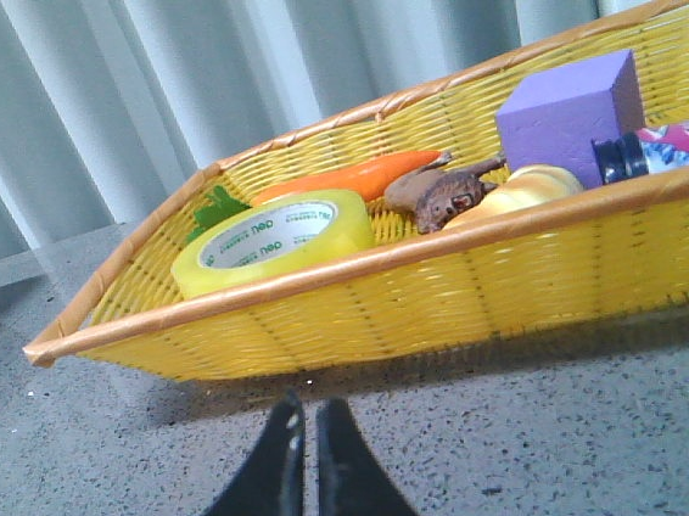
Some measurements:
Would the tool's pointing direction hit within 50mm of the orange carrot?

Yes.

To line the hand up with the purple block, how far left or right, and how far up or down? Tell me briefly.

Roughly 141mm right and 44mm up.

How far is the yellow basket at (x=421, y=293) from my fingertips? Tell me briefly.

My estimate: 124mm.

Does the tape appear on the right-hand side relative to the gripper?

No.

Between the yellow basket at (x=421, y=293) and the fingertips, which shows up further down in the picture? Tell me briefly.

In the picture, the fingertips appear further down.

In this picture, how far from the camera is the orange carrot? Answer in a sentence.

The camera is 426mm from the orange carrot.

